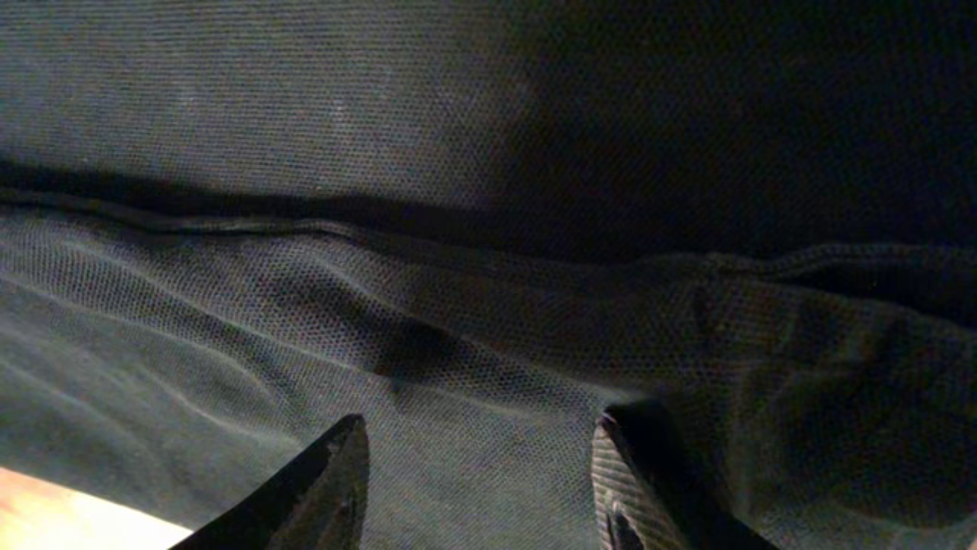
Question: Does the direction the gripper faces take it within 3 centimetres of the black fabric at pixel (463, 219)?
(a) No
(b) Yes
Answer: a

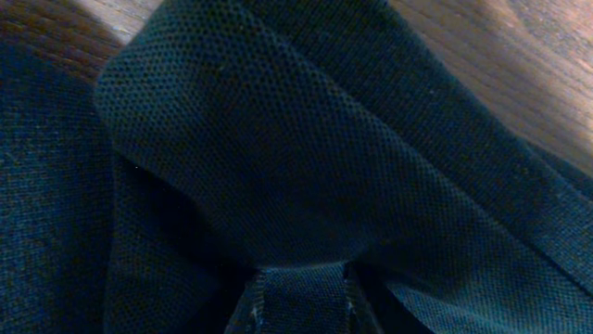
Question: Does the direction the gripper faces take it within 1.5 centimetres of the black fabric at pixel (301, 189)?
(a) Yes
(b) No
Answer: b

